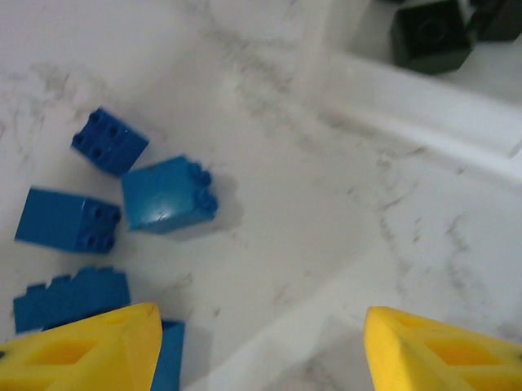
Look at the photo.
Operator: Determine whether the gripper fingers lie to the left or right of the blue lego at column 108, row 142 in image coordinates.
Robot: right
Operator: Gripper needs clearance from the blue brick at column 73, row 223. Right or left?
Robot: right
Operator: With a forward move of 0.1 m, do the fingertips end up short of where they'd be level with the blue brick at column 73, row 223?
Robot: No
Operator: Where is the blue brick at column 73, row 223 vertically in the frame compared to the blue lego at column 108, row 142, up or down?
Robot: down
